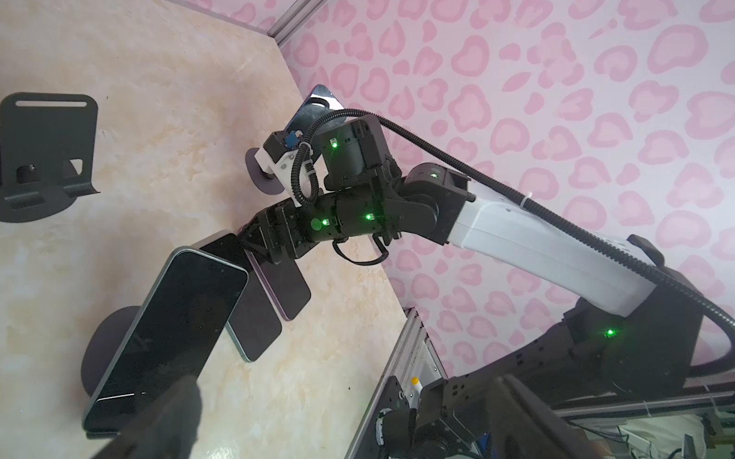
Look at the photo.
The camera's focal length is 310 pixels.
Q: Next: depth of the surface at [167, 4] minus depth of the surface at [45, 269]. Measure in centimeters.
A: 21.1 centimeters
Q: Next: depth of the surface at [300, 387] minus depth of the surface at [24, 56]. Measure in centimeters.
A: 15.8 centimeters
Q: What's the depth to the surface at [91, 239] (centimeters)?
A: 28.2 centimeters
Q: What's the spatial distance between the surface at [24, 56] and the surface at [567, 160] (centimeters)?
A: 81.5 centimeters
Q: How far back from the lens is the surface at [546, 87] (centimeters)?
A: 61.3 centimeters
Q: How far would I have to move to get from the surface at [546, 87] to the surface at [300, 387] in a straight line (centimeters)?
A: 65.5 centimeters
